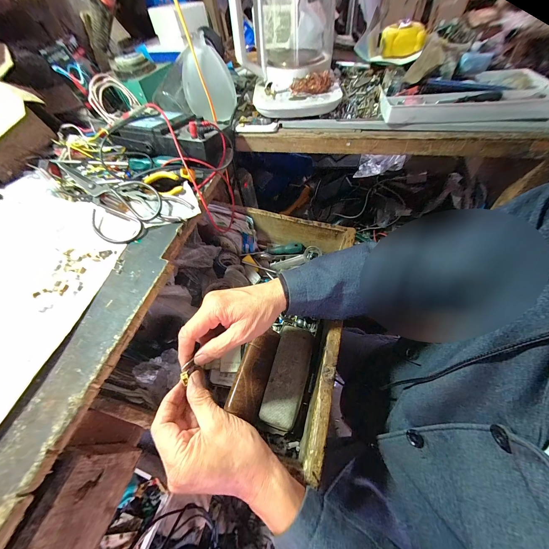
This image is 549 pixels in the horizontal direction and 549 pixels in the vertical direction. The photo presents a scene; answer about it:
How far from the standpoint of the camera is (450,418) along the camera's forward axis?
28.0cm

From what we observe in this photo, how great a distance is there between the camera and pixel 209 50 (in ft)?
1.380

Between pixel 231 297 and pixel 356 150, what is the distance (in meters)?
0.364

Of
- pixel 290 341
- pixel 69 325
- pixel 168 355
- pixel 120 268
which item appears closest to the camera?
pixel 69 325

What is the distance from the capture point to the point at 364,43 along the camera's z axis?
0.455m

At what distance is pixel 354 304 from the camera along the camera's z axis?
13.03 inches

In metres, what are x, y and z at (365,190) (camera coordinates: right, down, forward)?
(0.291, -0.267, 0.777)

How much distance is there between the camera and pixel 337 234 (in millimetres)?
472

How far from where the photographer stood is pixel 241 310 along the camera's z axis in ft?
0.932

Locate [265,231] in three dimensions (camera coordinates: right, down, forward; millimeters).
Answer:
(-19, -92, 523)

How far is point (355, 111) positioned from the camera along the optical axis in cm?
45.3

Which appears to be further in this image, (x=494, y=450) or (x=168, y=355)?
(x=168, y=355)

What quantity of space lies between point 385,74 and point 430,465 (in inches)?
25.53

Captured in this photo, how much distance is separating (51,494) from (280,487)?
0.815 ft

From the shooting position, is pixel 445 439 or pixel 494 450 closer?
pixel 494 450

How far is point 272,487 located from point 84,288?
309 mm

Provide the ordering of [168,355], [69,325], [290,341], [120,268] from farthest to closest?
[290,341], [168,355], [120,268], [69,325]

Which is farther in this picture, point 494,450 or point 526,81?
point 526,81

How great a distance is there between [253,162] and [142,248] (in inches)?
20.71

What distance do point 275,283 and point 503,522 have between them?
0.295 m

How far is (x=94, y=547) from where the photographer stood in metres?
0.312

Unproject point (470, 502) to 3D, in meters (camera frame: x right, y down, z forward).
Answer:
(0.184, 0.215, 0.227)

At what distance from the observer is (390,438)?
0.347m
